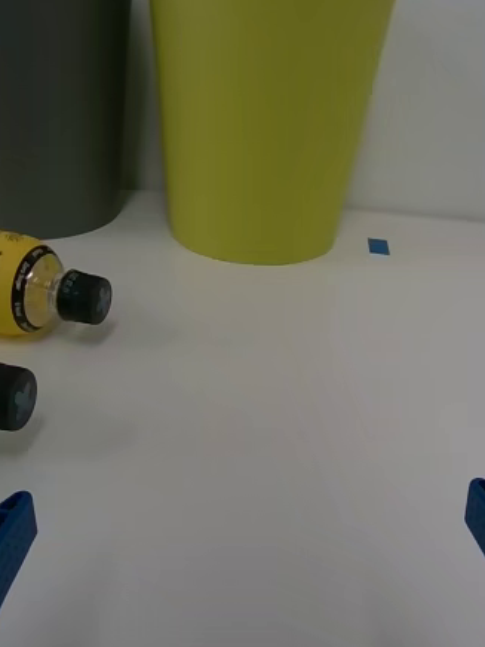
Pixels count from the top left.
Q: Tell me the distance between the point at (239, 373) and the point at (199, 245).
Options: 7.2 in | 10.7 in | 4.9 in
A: 7.2 in
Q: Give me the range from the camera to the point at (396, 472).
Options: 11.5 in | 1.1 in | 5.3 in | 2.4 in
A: 11.5 in
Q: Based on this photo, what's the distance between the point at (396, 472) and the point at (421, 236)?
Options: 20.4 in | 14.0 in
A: 14.0 in
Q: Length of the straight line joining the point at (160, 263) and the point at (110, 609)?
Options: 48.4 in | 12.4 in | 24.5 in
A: 12.4 in
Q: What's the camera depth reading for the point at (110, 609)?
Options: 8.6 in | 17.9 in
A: 8.6 in
